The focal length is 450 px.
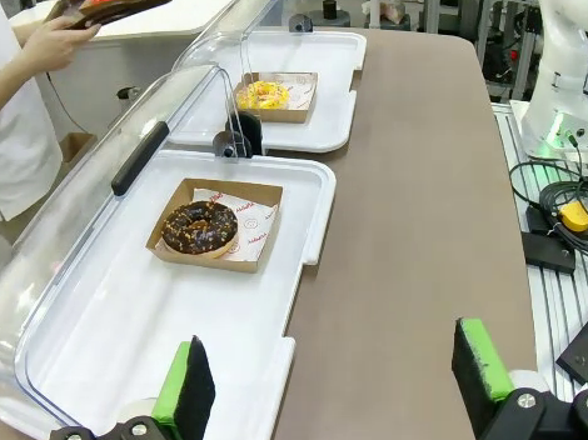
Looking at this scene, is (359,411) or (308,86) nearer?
(359,411)

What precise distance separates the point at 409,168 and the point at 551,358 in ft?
1.165

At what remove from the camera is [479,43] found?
2319 mm

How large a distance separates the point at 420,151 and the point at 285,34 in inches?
19.28

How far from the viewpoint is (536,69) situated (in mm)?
2506

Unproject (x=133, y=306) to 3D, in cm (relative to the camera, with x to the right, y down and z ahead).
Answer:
(-18.3, 10.0, 49.1)

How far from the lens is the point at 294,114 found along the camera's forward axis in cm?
71.8

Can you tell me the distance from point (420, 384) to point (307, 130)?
1.427 feet

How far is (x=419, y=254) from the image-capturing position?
1.751ft

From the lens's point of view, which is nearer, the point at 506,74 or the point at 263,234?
the point at 263,234

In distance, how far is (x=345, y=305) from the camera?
488 millimetres

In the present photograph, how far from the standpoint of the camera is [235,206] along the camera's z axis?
0.582m

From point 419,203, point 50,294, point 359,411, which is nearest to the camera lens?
point 50,294

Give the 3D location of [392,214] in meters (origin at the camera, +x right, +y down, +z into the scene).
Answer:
(0.128, -0.007, 0.583)

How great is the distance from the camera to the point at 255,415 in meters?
0.379

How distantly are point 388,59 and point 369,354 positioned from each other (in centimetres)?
68.2

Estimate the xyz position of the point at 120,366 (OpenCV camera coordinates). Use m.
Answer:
(-0.181, 0.155, 0.436)

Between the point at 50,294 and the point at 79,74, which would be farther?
the point at 79,74

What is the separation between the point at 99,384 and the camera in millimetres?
421

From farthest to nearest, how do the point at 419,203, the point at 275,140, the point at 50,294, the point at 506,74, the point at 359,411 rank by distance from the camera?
the point at 506,74 → the point at 275,140 → the point at 419,203 → the point at 359,411 → the point at 50,294

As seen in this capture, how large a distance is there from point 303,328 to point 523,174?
25.09 inches

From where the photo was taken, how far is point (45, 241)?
325mm

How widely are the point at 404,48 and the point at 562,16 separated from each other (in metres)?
0.364
